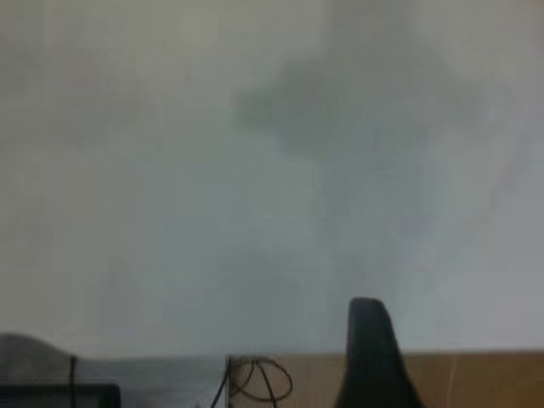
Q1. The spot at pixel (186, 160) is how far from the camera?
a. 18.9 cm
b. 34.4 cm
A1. b.

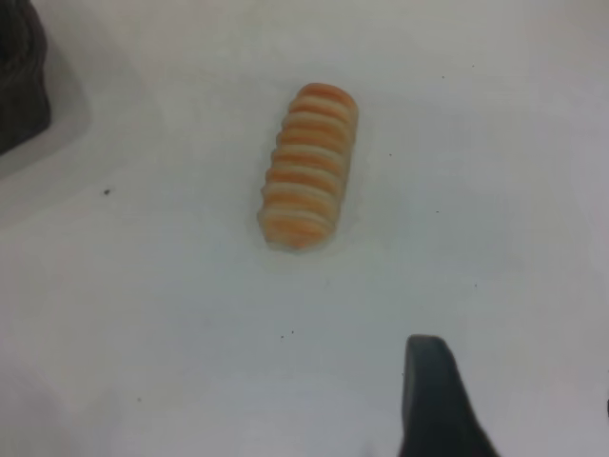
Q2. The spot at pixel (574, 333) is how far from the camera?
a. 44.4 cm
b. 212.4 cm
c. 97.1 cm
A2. a.

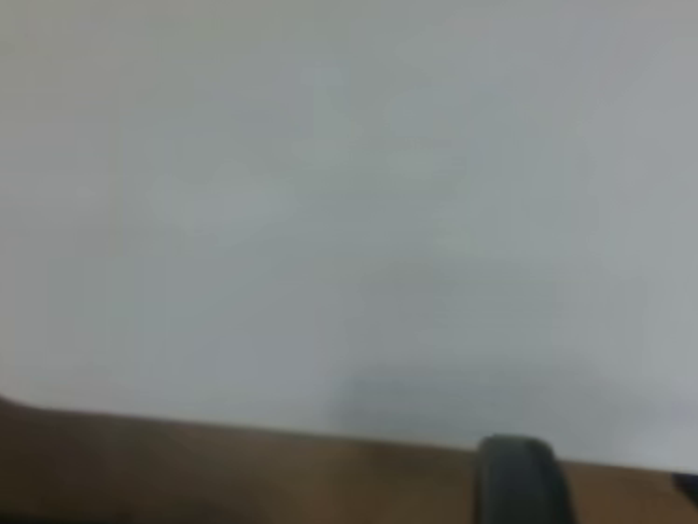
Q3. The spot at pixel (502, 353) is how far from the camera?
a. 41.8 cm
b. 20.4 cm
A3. a.

